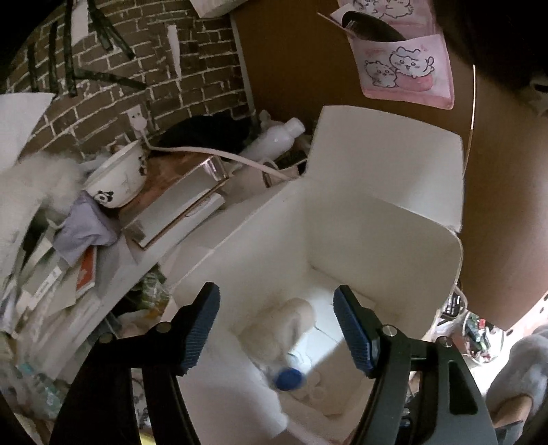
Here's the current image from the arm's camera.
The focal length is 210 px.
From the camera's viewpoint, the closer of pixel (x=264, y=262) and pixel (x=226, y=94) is pixel (x=264, y=262).
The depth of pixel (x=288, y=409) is 0.163 metres.
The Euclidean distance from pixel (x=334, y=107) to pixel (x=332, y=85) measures 0.296 metres.
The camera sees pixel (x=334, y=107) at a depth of 0.168 metres.
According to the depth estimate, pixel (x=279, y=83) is 0.458 metres from the camera.
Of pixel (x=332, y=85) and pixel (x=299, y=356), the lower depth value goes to pixel (x=299, y=356).
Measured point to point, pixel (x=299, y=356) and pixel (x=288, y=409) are 0.064 metres apart.
